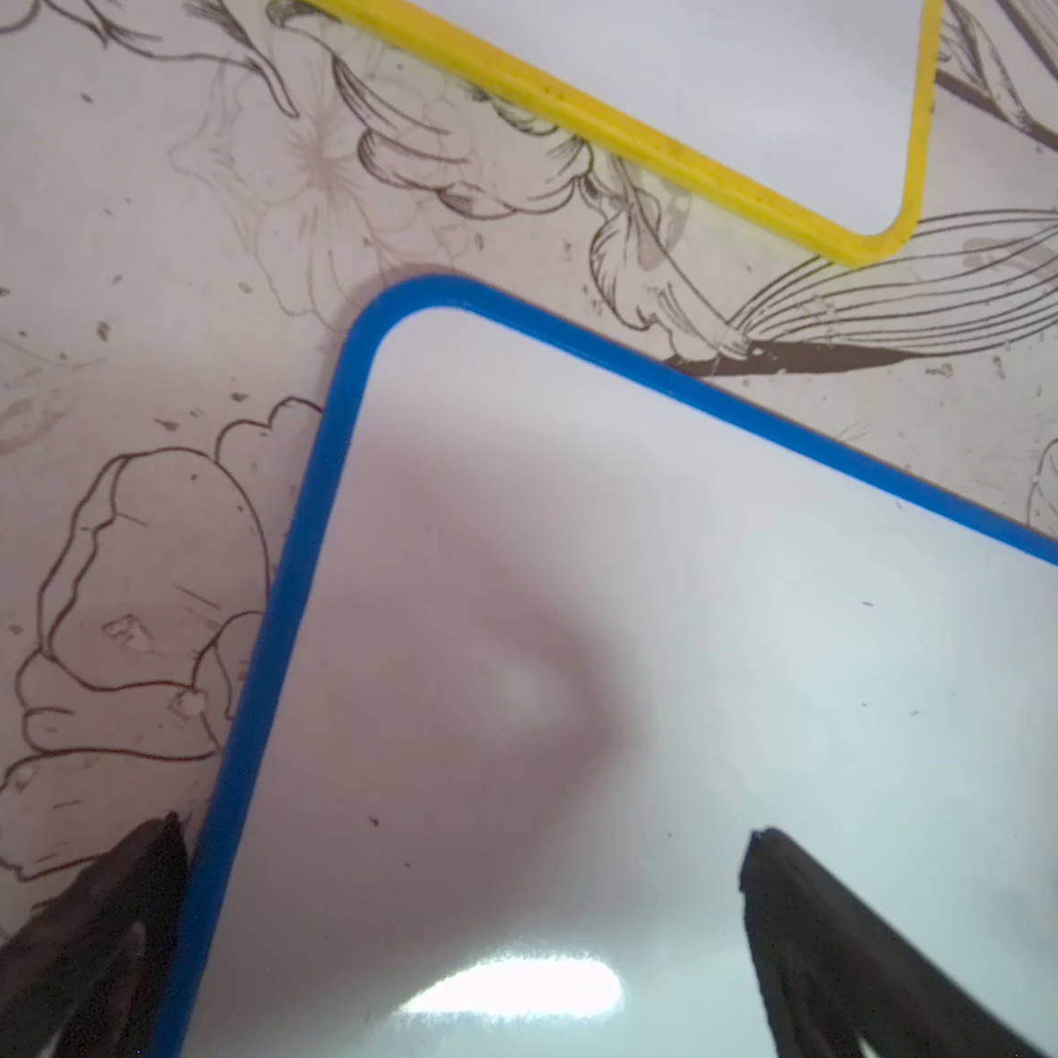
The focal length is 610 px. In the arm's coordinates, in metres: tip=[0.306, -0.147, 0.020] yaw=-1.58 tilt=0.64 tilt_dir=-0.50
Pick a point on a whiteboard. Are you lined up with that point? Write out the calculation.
Whiteboard: at (631, 628)
Going straight down, the gripper lands at: (444, 828)
Offset right in the image ≈ 0.039 m
Offset up in the image ≈ 0.031 m
Image right, in the arm's axes = (cos(yaw), sin(yaw)) = (cos(-1.58), sin(-1.58)) = (-0.009, -1.000)
Image up, in the arm's axes = (-sin(yaw), cos(yaw)) = (1.000, -0.009)
Move = offset right · image right + offset up · image up = 0.039 · (-0.009, -1.000) + 0.031 · (1.000, -0.009) = (0.031, -0.039) m
Goal = tip + move = (0.306, -0.147) + (0.031, -0.039) = (0.337, -0.186) m
Distance to move = √(0.031² + (-0.039)²) = 0.050 m
Lined up (within 0.02 m)? 0.050 ≥ 0.02, so no
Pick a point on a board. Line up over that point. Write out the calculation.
Board: at (763, 93)
Going straight down, the gripper lands at: (444, 828)
Offset right in the image ≈ 0.076 m
Offset up in the image ≈ 0.144 m
Image right, in the arm's axes = (cos(yaw), sin(yaw)) = (cos(-1.58), sin(-1.58)) = (-0.009, -1.000)
Image up, in the arm's axes = (-sin(yaw), cos(yaw)) = (1.000, -0.009)
Move = offset right · image right + offset up · image up = 0.076 · (-0.009, -1.000) + 0.144 · (1.000, -0.009) = (0.143, -0.077) m
Goal = tip + move = (0.306, -0.147) + (0.143, -0.077) = (0.449, -0.224) m
Distance to move = √(0.143² + (-0.077)²) = 0.162 m
Already lined up (within 0.02 m)? 0.162 ≥ 0.02, so no
